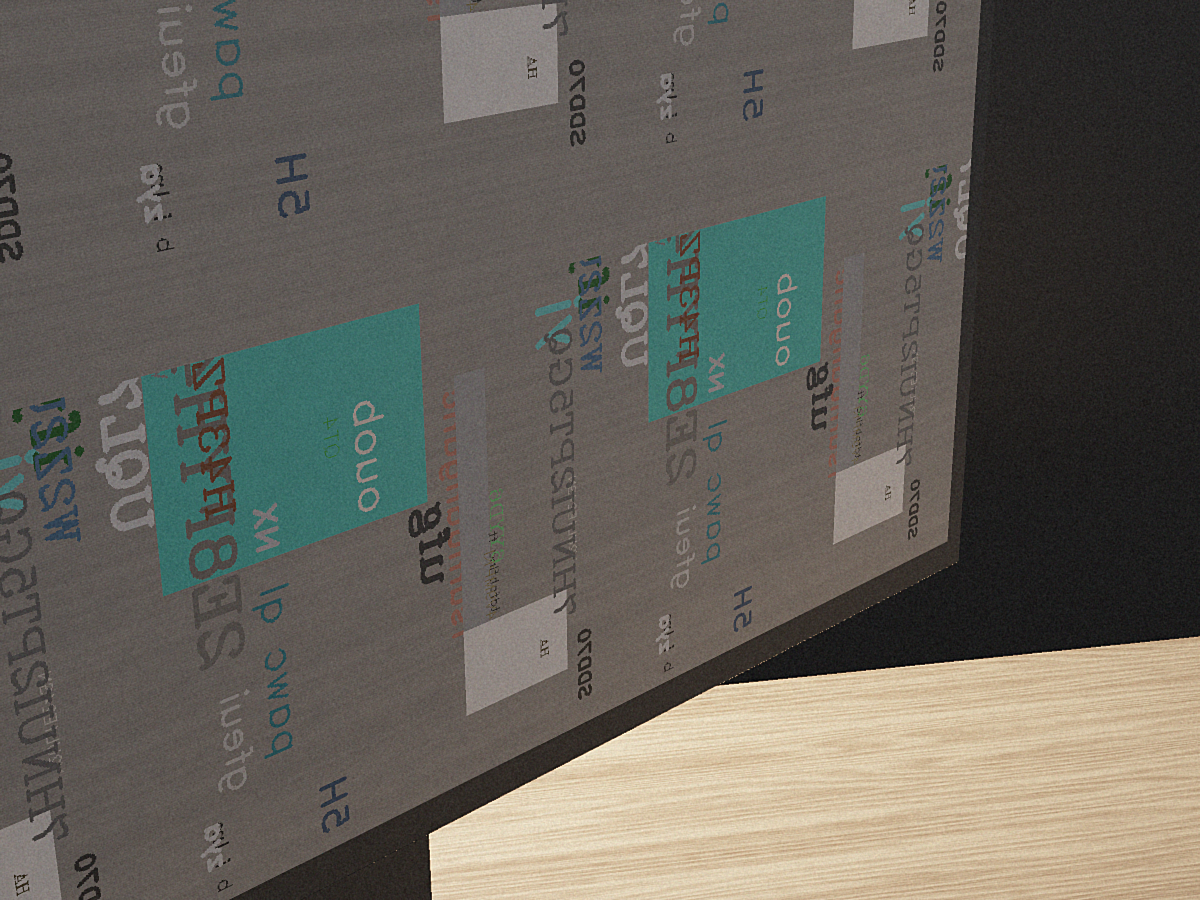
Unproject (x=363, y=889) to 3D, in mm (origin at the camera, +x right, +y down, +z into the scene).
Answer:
(-66, 124, 520)

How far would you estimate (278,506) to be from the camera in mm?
452

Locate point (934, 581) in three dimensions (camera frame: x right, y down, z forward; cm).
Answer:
(21.0, 8.2, 116.0)

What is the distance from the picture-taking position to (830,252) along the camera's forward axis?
1.930 feet

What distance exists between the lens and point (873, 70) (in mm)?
581

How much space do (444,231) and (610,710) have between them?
0.17 m

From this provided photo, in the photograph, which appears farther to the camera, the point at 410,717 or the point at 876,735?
the point at 876,735

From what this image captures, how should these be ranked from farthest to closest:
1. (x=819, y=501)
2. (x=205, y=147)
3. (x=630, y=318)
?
(x=819, y=501)
(x=630, y=318)
(x=205, y=147)

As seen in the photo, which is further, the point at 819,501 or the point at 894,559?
the point at 894,559

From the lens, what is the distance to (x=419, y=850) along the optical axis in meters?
0.53

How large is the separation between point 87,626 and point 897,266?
0.31 meters

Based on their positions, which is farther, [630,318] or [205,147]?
[630,318]

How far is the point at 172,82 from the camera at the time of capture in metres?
0.40

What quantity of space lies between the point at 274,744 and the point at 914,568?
0.931 ft

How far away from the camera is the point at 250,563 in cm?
45.0

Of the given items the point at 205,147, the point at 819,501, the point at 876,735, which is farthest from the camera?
the point at 876,735

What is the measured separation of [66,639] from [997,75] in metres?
0.77

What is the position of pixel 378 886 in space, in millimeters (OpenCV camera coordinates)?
(-63, 124, 524)

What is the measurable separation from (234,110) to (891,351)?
11.06 inches

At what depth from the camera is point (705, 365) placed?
557mm

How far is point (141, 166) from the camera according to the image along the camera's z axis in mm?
402

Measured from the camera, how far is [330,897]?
0.51m

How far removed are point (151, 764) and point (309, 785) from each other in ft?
0.17
